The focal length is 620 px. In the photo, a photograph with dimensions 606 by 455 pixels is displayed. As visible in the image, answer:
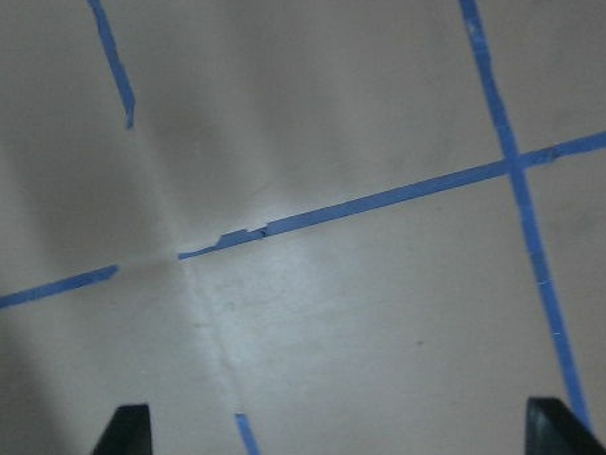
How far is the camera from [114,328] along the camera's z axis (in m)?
0.497

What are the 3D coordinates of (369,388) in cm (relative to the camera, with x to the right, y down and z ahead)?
(5.0, 12.0, 47.2)

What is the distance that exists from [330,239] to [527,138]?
0.488 feet

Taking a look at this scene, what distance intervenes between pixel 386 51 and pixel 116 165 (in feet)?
0.706

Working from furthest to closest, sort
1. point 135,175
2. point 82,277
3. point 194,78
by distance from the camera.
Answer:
point 82,277, point 135,175, point 194,78

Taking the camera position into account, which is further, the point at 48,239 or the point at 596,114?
the point at 48,239

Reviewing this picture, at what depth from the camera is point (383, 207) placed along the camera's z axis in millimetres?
433

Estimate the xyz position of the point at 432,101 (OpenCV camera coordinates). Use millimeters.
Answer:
(86, -84, 408)

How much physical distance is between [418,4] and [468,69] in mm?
53

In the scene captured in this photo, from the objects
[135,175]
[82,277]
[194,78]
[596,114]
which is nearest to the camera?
[596,114]

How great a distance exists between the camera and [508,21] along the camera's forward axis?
0.386 meters

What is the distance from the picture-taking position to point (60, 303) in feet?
1.639

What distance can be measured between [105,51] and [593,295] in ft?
1.249

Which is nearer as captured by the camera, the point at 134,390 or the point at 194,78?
the point at 194,78

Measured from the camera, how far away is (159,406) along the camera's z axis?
1.671ft

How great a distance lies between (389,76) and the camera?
40.8 cm

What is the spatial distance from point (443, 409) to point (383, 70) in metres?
0.250

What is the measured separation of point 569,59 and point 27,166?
15.57 inches

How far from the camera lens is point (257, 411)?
49.5 cm

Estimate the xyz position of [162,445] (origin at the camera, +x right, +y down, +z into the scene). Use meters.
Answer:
(-0.117, 0.180, 0.519)

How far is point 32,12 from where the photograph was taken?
0.438 metres

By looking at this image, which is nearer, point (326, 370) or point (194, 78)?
point (194, 78)

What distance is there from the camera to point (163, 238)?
0.468 meters
